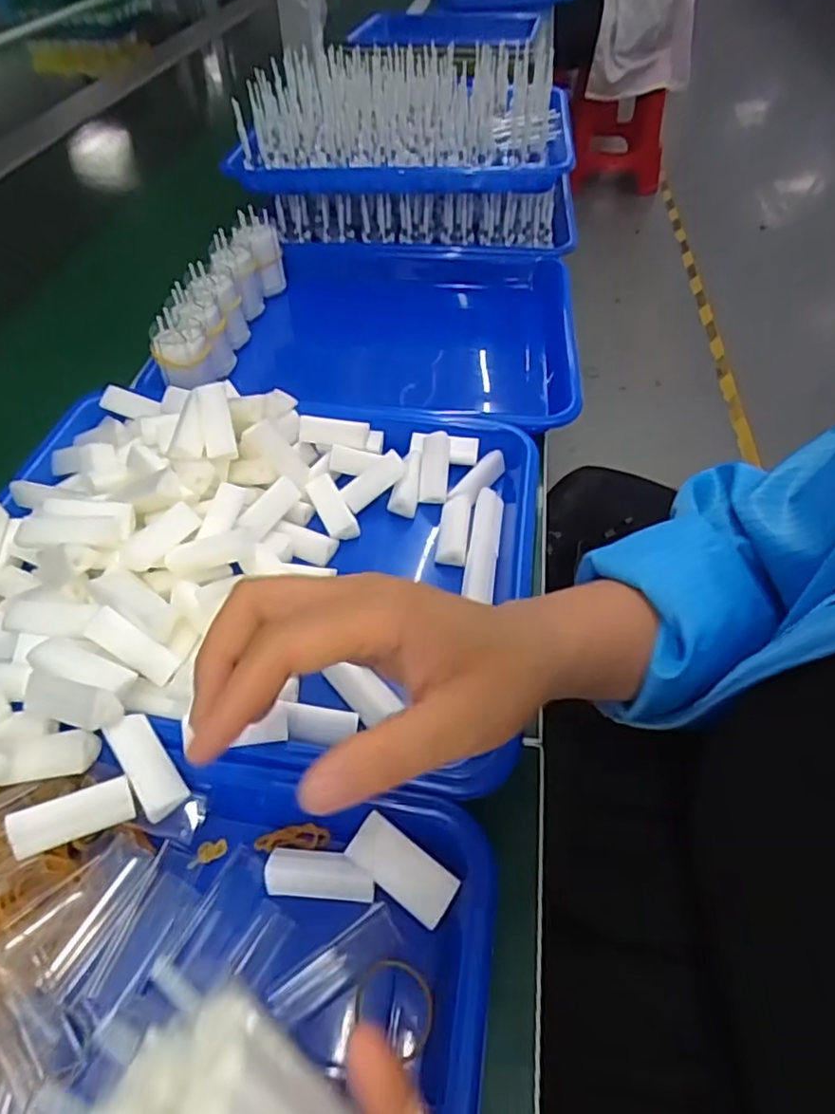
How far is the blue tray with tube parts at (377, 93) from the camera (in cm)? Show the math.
Edges: (226, 159), (566, 108)
Actual size ≈ 33.7 cm
Size in pixels = √((566 - 226)² + (159 - 108)²) = 344 px
Focal length ≈ 650 px
Depth = focal length · actual size / size in pixels = 650 · 33.7 / 344 = 63.7 cm
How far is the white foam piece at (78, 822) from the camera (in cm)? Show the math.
Edges: (7, 840), (132, 795)
Actual size ≈ 5.5 cm
Size in pixels = √((132 - 7)² + (840 - 795)²) = 133 px
Depth = focal length · actual size / size in pixels = 650 · 5.5 / 133 = 26.9 cm
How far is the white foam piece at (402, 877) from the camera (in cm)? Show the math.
Edges: (355, 833), (447, 910)
Actual size ≈ 4.9 cm
Size in pixels = √((447 - 355)² + (910 - 833)²) = 120 px
Depth = focal length · actual size / size in pixels = 650 · 4.9 / 120 = 26.5 cm
